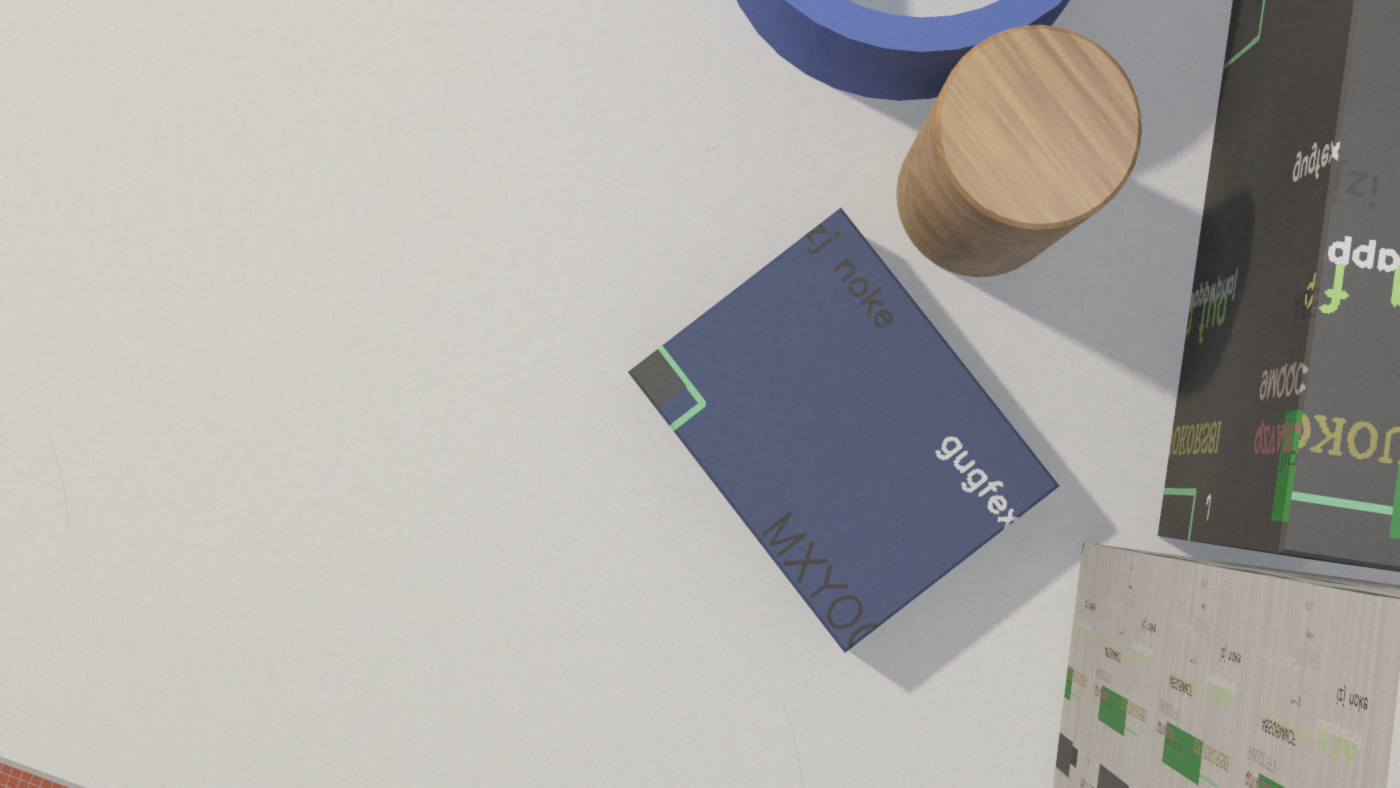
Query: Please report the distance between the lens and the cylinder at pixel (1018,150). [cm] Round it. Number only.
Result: 33
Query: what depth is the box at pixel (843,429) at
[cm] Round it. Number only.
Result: 39
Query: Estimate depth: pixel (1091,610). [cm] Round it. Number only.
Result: 39
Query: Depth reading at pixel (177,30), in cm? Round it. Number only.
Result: 42
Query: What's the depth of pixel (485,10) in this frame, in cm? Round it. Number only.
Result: 42
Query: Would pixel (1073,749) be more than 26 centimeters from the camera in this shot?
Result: Yep.
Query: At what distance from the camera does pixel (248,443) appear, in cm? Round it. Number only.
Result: 42
